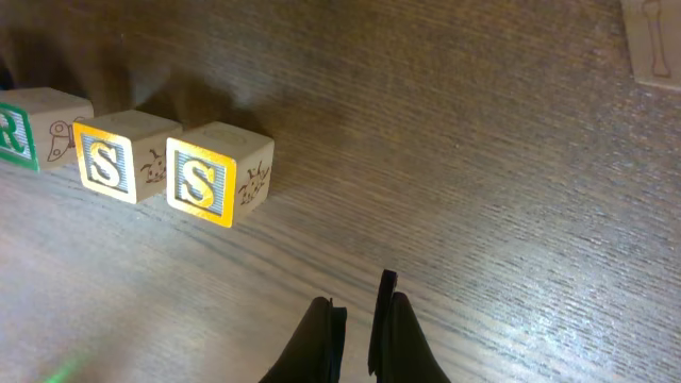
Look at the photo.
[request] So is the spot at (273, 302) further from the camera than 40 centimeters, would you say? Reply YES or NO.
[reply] NO
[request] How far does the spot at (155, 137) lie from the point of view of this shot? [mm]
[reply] 147 millimeters
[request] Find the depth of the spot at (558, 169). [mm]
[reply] 123 millimeters
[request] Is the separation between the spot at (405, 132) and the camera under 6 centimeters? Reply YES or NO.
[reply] NO
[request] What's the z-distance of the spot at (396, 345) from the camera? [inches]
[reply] 2.5 inches
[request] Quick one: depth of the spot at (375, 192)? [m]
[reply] 0.148 meters
